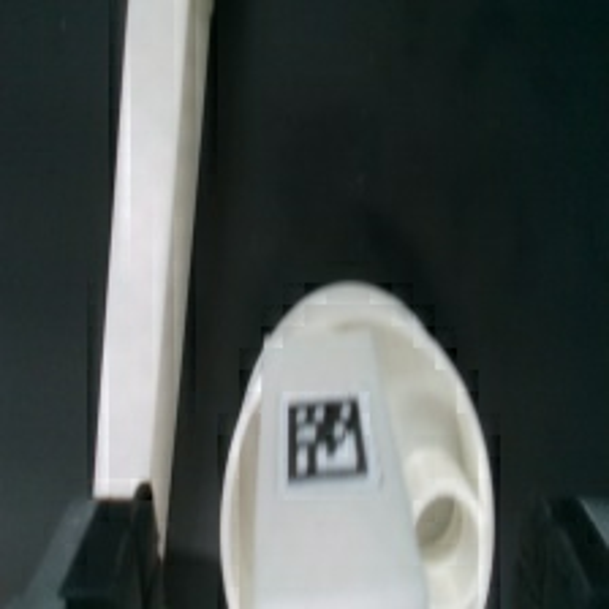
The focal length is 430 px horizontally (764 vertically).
Measured in 3D, the distance from the rounded white tagged leg seen at column 341, row 409 to the rail seen at column 153, row 246 is 0.075 meters.
Compared with the rail seen at column 153, row 246, pixel column 490, row 403 is farther from the lens by 0.037 meters.
The image puts pixel column 47, row 354 at a depth of 0.184 meters.
The depth of the rounded white tagged leg seen at column 341, row 409 is 0.119 meters.
The distance from the camera to pixel column 444, row 210 is 0.178 meters.
